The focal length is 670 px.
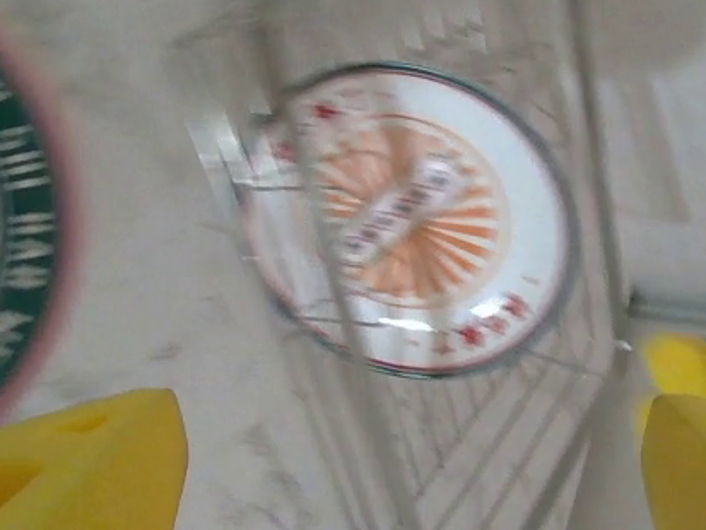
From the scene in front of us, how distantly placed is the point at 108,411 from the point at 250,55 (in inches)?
12.98

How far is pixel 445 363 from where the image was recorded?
0.377m

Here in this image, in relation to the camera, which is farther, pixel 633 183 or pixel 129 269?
pixel 633 183

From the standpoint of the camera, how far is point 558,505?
79.7 cm

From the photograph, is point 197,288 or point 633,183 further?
point 633,183

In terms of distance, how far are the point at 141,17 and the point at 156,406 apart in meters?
0.290

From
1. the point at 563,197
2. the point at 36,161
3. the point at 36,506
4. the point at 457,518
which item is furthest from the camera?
the point at 457,518

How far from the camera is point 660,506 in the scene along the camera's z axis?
0.292 ft

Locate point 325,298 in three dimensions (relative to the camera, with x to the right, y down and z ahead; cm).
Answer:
(-1.5, 1.9, 38.9)

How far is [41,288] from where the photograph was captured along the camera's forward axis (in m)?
0.282

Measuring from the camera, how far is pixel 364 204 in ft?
1.160

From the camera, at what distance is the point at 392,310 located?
380mm

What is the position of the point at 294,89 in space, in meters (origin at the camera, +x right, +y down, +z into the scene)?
(-0.028, -0.085, 0.322)

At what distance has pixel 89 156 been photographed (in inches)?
12.60

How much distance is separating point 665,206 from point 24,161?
27.44 inches

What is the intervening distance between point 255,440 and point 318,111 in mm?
205

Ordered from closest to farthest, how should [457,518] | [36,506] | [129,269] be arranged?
[36,506] → [129,269] → [457,518]

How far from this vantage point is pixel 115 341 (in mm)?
341

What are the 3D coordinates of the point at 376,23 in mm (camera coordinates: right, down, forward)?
(17, -172, 466)

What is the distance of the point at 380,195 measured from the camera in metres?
0.348

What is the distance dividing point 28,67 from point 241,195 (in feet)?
0.469

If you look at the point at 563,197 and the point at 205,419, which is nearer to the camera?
the point at 563,197

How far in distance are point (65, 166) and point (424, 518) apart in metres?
0.421
